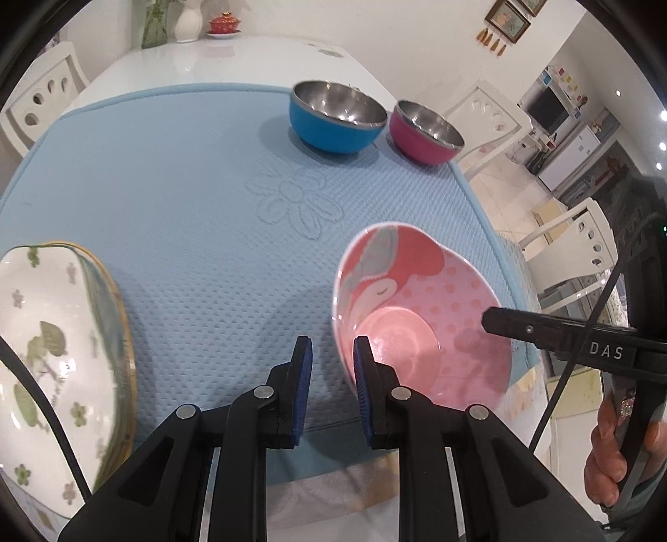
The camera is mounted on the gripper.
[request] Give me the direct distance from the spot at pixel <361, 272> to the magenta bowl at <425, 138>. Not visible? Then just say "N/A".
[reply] 233mm
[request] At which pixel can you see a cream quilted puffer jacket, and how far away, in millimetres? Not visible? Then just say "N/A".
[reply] N/A
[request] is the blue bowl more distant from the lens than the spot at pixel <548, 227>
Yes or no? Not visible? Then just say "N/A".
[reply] no
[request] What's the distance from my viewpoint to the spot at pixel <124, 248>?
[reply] 149mm
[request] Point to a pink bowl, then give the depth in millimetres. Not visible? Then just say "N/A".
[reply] <417, 300>, 192mm
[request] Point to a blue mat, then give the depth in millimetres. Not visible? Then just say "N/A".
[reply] <187, 187>, 191mm
